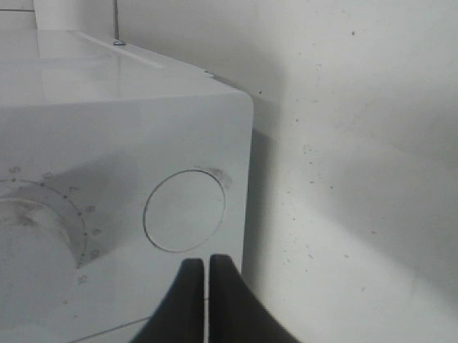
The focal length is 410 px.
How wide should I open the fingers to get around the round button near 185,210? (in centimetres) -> Maybe 3.3cm.
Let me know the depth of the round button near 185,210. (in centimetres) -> 15.6cm, roughly.
